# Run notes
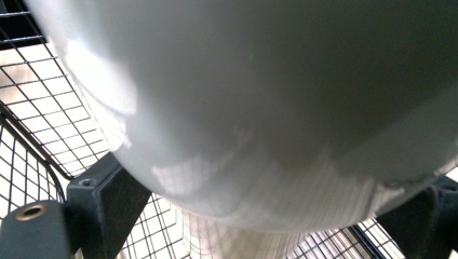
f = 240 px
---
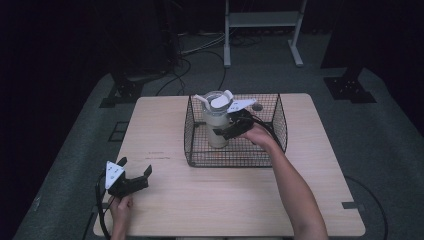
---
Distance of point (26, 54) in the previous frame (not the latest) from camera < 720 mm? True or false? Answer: true
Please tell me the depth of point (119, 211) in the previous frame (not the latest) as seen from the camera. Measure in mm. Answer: 71 mm
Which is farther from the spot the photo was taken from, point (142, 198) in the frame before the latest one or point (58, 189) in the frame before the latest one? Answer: point (58, 189) in the frame before the latest one
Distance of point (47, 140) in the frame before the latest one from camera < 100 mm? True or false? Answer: false
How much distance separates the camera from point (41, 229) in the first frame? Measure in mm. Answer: 53 mm
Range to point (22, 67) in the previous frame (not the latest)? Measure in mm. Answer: 321 mm
